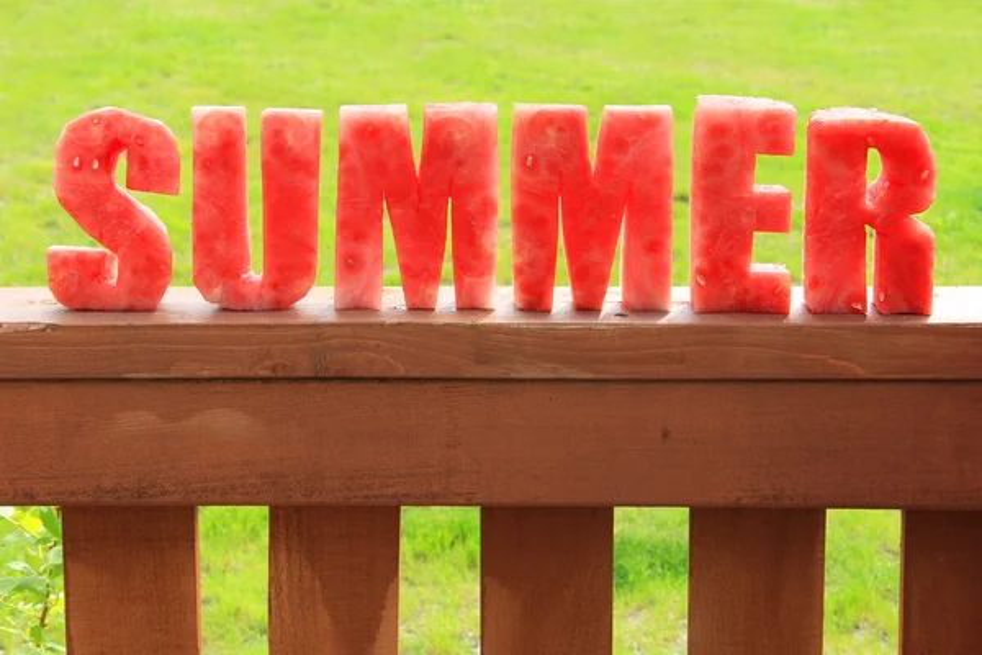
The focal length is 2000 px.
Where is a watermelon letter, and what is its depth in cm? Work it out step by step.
Pixel: (737, 203)
Opposite edges: (735, 310), (738, 97)
Span in the image = sqrt((738 - 735)^2 + (310 - 97)^2) = 213 px
Physical span: about 14.5 cm
Depth = focal length * physical span / span in the image = 2000 * 14.5 / 213 = 136.2 cm
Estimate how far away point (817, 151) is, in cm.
135.2
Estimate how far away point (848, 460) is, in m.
1.368
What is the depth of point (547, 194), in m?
1.363
